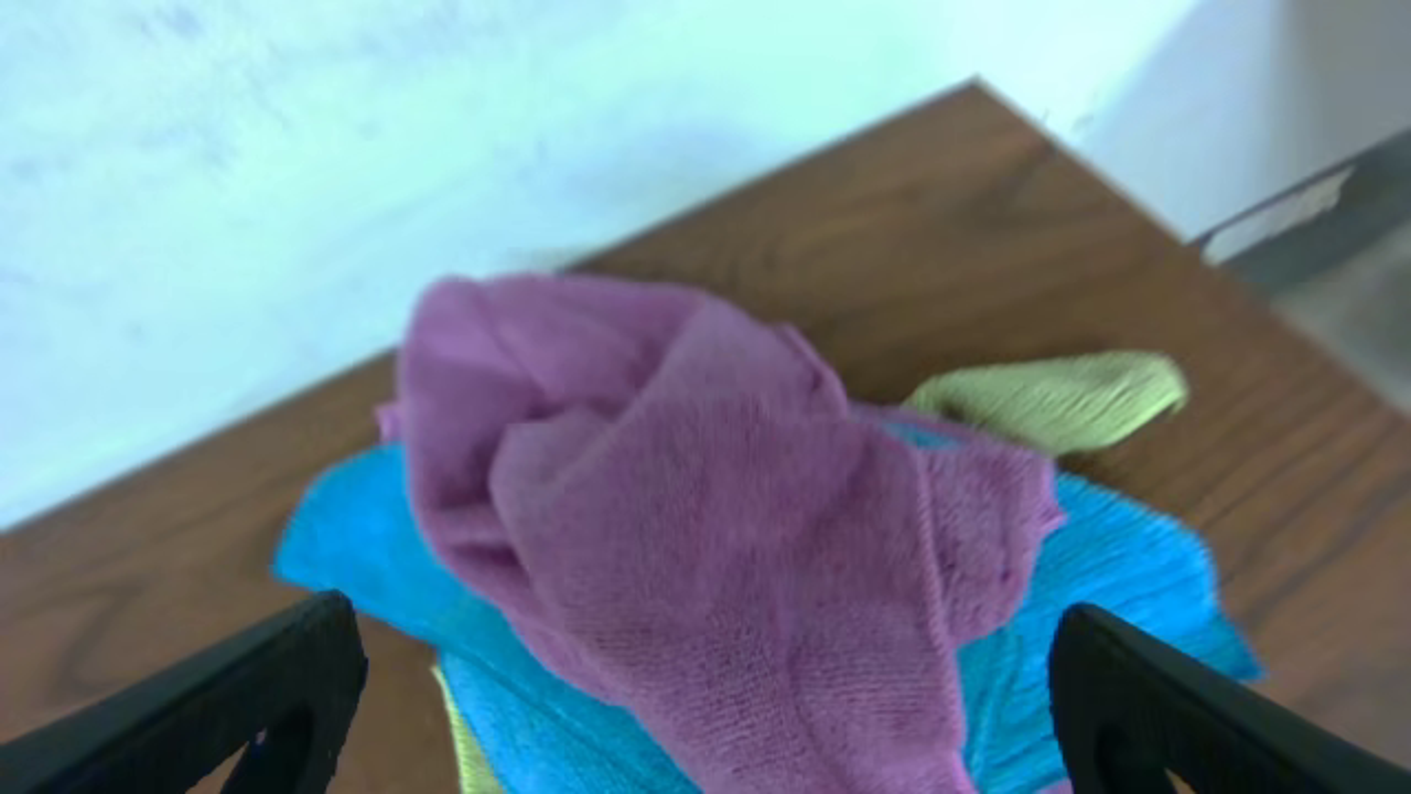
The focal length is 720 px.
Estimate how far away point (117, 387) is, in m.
0.34
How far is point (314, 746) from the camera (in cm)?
8.5
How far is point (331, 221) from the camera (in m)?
0.33
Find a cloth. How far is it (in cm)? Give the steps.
Location: (1065, 406)
Edges: (955, 417), (1187, 391)
Size in the image = √((1187 − 955)² + (417 − 391)²) = 233 px
Physical size ≈ 8.5 cm
Depth = focal length × physical size / size in the image = 720 × 8.5 / 233 = 26.3 cm
